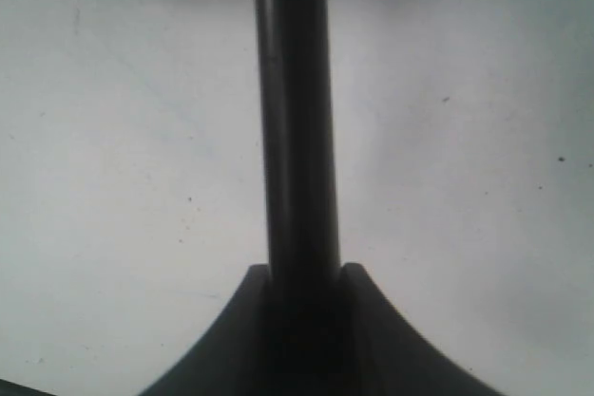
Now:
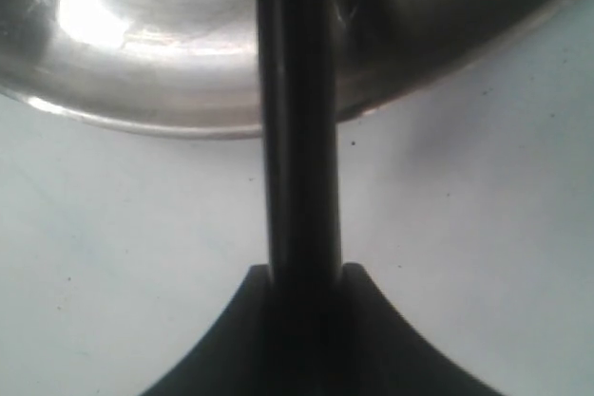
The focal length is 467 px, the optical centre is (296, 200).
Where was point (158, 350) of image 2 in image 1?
hidden
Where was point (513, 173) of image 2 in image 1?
out of view
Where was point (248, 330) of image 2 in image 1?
on the gripper
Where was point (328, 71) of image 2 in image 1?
moved
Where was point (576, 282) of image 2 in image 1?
out of view
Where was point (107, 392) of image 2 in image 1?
hidden
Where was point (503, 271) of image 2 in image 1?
out of view
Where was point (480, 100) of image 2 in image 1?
out of view
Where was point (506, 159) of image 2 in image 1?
out of view
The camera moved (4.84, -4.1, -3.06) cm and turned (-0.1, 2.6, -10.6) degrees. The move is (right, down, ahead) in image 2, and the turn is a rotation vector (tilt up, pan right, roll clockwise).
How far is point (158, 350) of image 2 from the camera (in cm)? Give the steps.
Same point in image 1: hidden, so can't triangulate
Depth: about 18.4 cm
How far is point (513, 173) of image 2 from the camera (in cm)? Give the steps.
Same point in image 1: out of view, so can't triangulate
Depth: about 12.9 cm
